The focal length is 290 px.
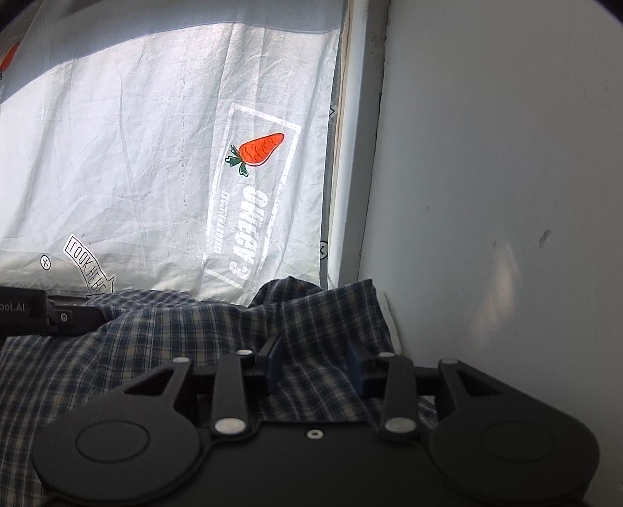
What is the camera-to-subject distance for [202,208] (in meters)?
0.32

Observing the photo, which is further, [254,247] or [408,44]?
[254,247]

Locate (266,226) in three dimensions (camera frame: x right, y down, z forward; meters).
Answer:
(-0.060, -0.052, 0.333)

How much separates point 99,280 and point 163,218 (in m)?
0.16

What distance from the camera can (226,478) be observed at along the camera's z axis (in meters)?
0.04

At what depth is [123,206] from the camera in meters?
0.32

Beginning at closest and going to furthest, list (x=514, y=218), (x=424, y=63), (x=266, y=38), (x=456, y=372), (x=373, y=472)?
(x=373, y=472), (x=456, y=372), (x=514, y=218), (x=424, y=63), (x=266, y=38)

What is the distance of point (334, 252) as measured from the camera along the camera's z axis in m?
0.36

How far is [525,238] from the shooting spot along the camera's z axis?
0.11m

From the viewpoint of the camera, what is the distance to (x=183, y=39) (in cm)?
21.2

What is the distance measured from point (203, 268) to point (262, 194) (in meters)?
0.13

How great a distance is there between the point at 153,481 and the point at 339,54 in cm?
32.8

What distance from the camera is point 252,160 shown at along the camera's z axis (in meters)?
0.29

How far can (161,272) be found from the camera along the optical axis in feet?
1.18

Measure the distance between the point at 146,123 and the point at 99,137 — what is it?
0.246ft

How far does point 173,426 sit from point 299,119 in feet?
0.94

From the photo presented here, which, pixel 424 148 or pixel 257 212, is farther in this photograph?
pixel 257 212

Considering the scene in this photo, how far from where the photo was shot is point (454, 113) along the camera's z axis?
0.511 ft

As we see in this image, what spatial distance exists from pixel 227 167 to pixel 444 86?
0.760 ft

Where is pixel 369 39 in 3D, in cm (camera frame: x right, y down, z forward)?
(5.4, -24.1, 22.7)

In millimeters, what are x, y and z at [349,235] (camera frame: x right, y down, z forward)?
(38, -43, 347)

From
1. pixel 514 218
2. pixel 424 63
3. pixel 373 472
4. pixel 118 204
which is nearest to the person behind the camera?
pixel 373 472
